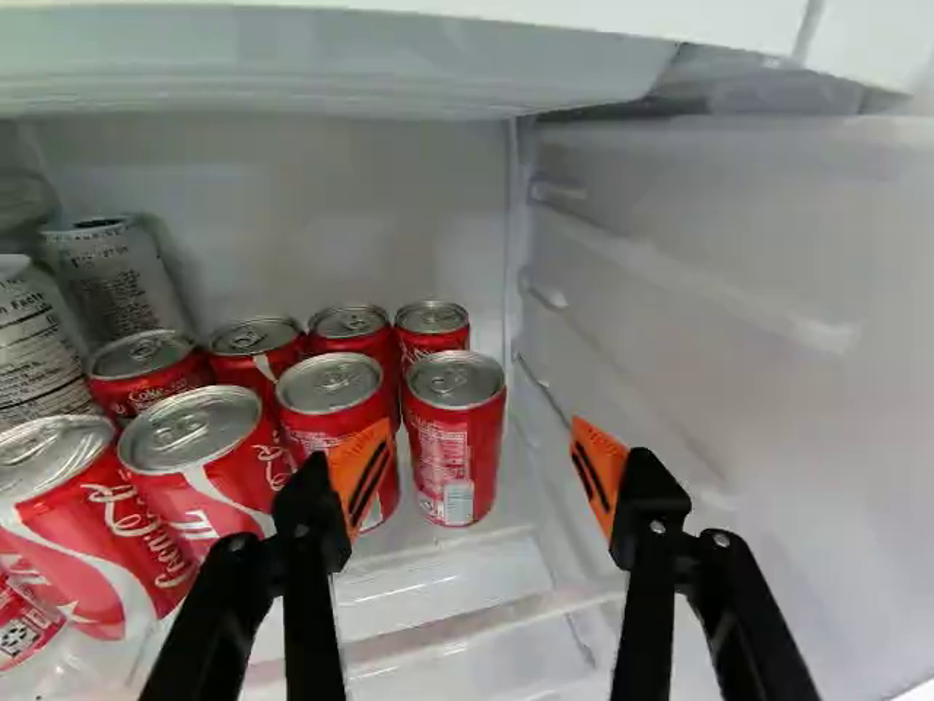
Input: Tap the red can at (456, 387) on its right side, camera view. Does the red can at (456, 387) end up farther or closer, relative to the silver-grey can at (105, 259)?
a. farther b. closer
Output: b
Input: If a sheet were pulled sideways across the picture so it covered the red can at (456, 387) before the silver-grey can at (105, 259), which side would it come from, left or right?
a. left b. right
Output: b
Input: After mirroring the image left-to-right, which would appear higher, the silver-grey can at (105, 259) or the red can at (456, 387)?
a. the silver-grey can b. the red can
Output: a
